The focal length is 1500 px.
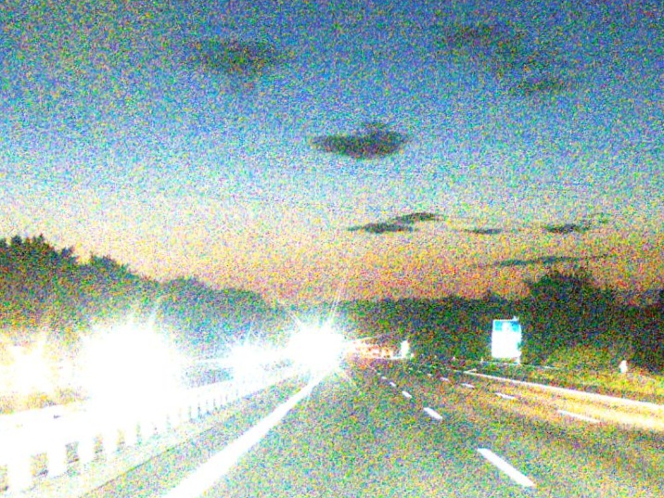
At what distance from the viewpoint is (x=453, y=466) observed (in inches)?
785

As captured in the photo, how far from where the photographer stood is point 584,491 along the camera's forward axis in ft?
55.3

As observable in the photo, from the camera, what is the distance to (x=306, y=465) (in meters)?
20.0

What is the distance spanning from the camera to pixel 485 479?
1820 centimetres

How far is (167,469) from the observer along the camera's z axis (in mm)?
19095

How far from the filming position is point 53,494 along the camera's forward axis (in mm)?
15804

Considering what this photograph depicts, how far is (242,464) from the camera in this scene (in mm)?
19778

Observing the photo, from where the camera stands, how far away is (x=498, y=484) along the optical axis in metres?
17.5
